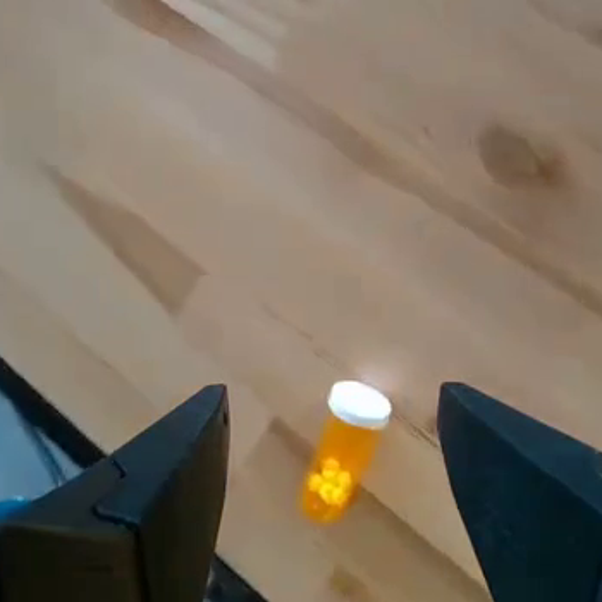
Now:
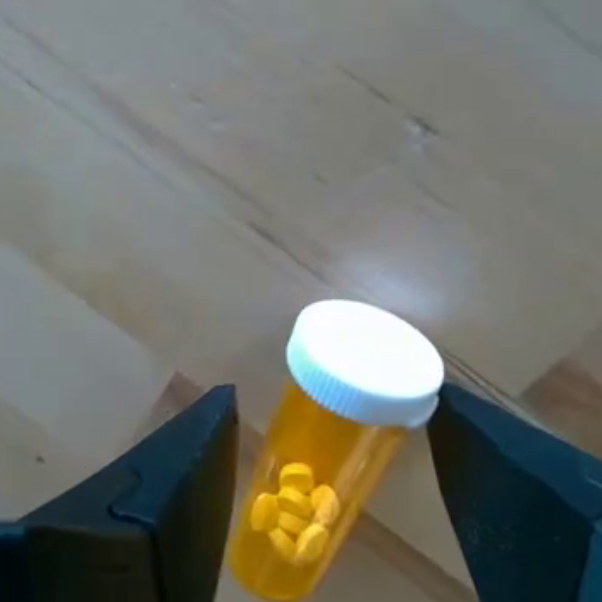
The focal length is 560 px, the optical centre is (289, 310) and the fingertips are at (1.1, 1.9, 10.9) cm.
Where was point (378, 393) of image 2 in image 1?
[364, 414]
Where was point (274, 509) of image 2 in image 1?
[320, 481]
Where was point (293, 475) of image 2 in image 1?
[328, 464]
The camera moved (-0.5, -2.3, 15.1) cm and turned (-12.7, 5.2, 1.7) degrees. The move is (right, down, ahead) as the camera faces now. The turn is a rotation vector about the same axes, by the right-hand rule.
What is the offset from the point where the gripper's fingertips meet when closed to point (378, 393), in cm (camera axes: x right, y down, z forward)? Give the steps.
Same point in image 1: (364, 414)
Lens distortion: small
Without the rotation = (364, 414) rotated by (12.7, -5.2, -1.7) degrees = (313, 287)
Parallax in y = 287 - 393 = -106 px
Pixels from centre = 287 - 310 = -23 px
Depth = (focal length × move down - pixels from centre × move ahead) / parallax = (560 × (-2.3) - (-23) × 15.1) / (-106) = (-1288 - (-347.3)) / (-106) = -940.7 / (-106) = 8.9 cm
Right of the camera = (x - centre x) × depth / focal length = (378 - 289) × 8.9 / 560 = 1.4 cm
Down from the camera = (y - centre y) × depth / focal length = (393 - 310) × 8.9 / 560 = 1.3 cm
From the fingertips = (right, down, depth) - fingertips = (1.4, 1.3, 8.9) - (1.1, 1.9, 10.9) = (0.3, -0.6, -2.0) cm
If I closed now, would that point be between the fingertips? maybe
